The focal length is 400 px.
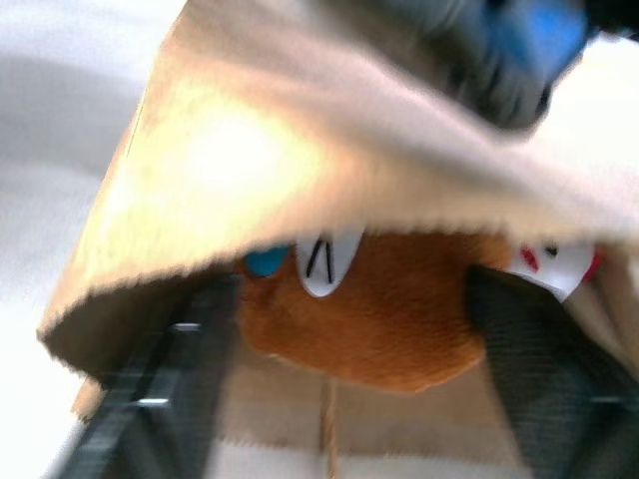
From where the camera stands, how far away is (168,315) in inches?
2.86

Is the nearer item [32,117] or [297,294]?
[297,294]

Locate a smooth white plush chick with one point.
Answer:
(560, 263)

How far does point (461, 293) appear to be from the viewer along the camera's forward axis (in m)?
0.10

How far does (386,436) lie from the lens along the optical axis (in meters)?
0.12

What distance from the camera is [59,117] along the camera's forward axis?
0.19 m

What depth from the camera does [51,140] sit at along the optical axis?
0.18 meters

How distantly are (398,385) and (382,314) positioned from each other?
19 millimetres

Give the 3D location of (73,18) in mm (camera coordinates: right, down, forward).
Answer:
(-145, -135, 234)

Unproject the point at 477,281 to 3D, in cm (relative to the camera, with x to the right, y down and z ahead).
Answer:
(3.9, 1.0, 9.4)

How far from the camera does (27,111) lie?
0.18 m

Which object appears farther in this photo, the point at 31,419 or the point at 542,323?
the point at 31,419

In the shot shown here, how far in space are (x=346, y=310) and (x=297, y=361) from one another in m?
0.02

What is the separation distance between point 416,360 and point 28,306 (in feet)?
0.42

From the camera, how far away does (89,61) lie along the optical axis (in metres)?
0.21

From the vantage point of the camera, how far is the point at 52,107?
0.625 feet

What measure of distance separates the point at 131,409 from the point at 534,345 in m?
0.07

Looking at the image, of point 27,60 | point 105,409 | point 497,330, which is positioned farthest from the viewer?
point 27,60
